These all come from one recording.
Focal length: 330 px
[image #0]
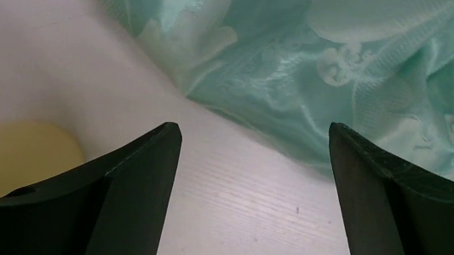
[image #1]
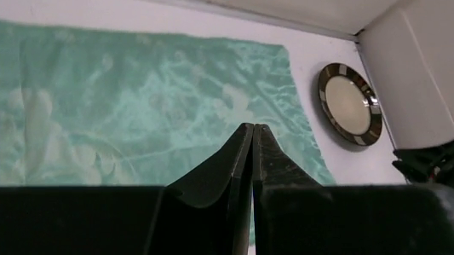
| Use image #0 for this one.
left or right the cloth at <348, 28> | right |
